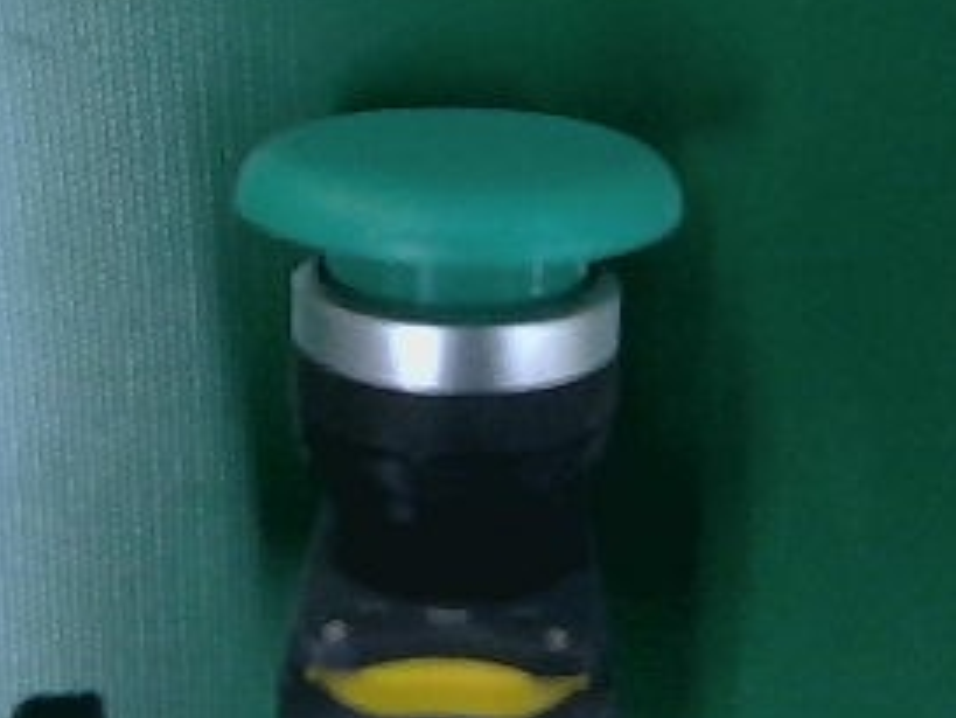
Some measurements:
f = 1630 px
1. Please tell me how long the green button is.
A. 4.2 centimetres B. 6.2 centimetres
A
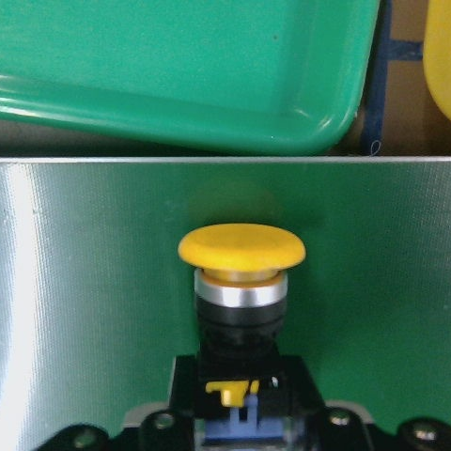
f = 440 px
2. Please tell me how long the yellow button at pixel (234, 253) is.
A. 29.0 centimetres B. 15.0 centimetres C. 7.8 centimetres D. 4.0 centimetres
D
